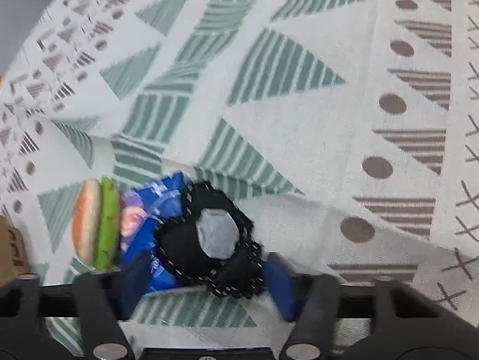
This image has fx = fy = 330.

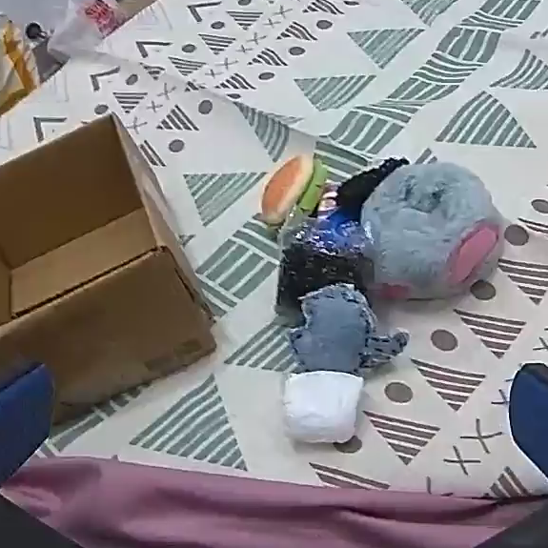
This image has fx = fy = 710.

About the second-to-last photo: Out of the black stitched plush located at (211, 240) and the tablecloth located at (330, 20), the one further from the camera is the tablecloth.
